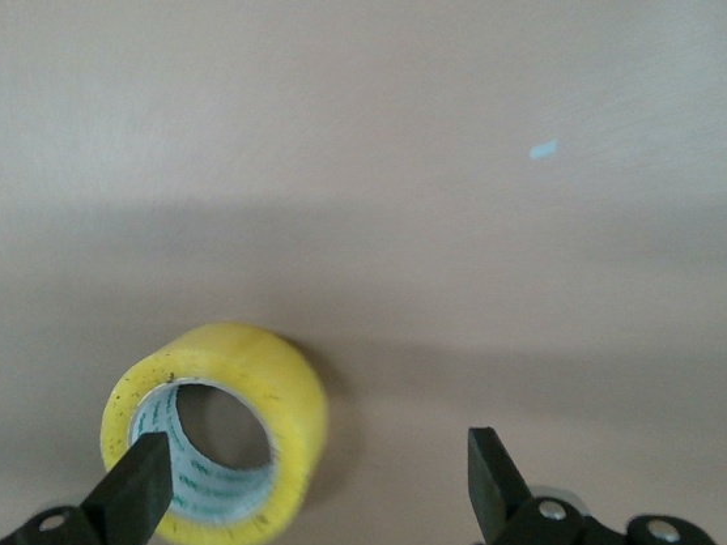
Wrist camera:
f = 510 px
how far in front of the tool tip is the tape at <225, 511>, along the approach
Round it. 3 in
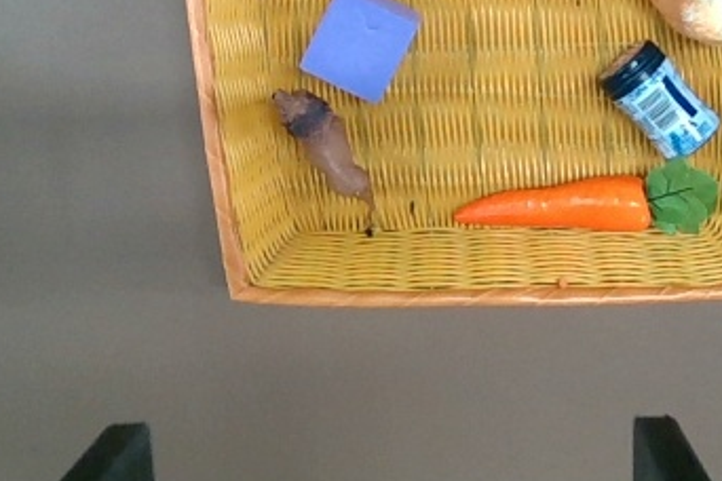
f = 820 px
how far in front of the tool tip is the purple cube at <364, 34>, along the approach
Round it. 15 in
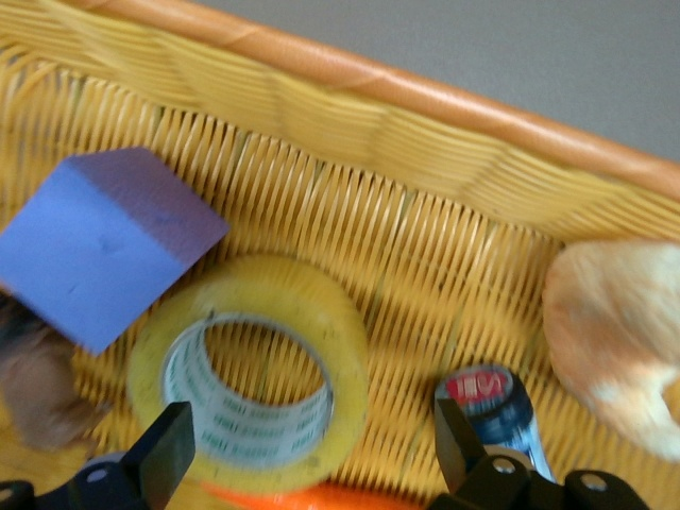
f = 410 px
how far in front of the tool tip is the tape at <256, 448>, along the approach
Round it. 2 in
